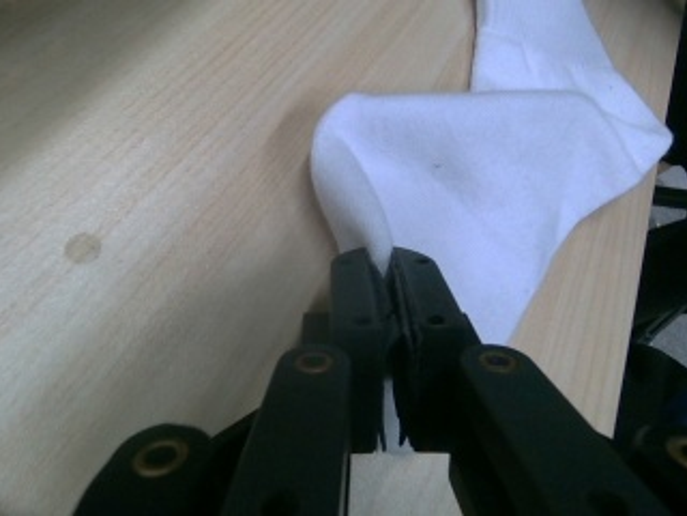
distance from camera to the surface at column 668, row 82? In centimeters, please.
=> The camera is 24.0 centimeters from the surface at column 668, row 82.
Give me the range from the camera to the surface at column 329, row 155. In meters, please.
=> Roughly 0.106 meters.
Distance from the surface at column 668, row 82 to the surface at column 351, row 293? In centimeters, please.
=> Estimated: 24.8 centimeters.
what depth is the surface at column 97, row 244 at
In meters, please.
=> Estimated at 0.092 meters.
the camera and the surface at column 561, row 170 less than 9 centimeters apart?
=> No.
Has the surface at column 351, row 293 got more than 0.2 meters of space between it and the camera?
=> No.
